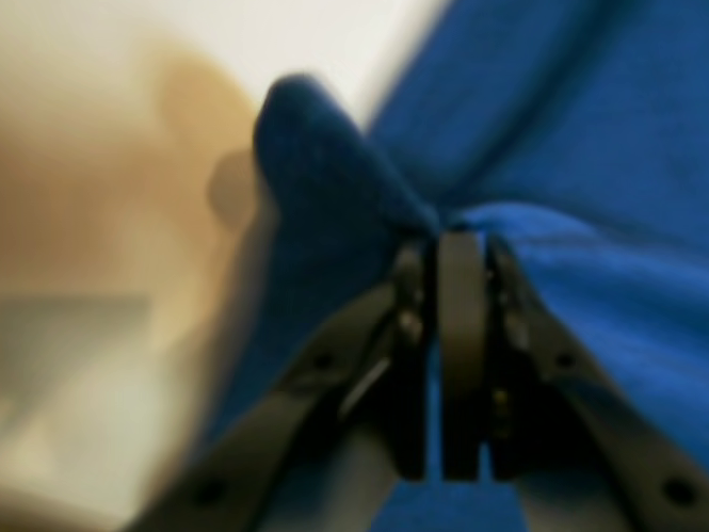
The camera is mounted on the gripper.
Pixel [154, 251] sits 21.7 centimeters from the camera.
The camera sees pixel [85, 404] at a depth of 22.4 centimeters.
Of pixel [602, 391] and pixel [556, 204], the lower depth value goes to pixel [602, 391].
